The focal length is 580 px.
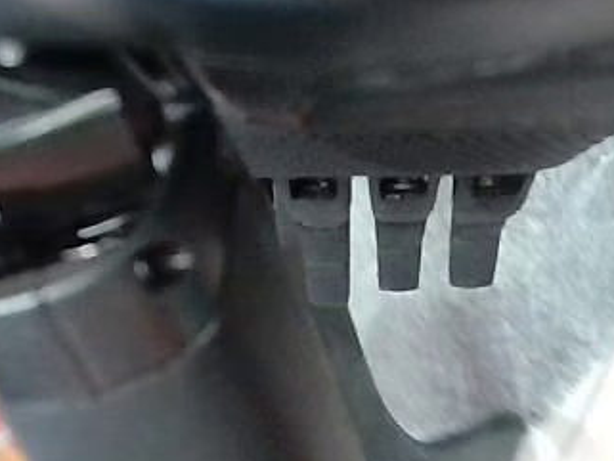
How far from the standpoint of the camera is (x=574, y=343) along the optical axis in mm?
575

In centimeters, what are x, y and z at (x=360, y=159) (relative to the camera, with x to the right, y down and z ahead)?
(0.8, -1.0, 9.0)

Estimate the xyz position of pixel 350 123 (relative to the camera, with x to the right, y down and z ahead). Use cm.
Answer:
(0.5, -1.1, 6.3)

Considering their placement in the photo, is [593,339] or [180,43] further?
[593,339]

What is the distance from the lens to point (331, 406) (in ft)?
0.247

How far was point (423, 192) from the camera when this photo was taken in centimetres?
13.7

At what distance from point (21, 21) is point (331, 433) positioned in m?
0.055

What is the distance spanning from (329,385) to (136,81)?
0.043 meters

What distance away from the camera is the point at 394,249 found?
168 mm

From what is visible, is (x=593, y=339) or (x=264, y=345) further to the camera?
(x=593, y=339)

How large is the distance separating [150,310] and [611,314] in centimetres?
60.2

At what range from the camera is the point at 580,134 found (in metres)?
0.077

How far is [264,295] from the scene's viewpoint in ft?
0.212

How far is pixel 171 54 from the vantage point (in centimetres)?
5.6

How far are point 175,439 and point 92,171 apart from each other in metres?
0.028

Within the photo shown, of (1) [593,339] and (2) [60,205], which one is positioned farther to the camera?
(1) [593,339]

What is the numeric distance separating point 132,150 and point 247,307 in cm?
1.9

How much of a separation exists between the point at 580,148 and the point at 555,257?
53.1 centimetres

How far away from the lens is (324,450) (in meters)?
0.072

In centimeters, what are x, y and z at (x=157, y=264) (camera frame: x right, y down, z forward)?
(-1.4, 0.3, 5.4)

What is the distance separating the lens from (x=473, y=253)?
17.7cm
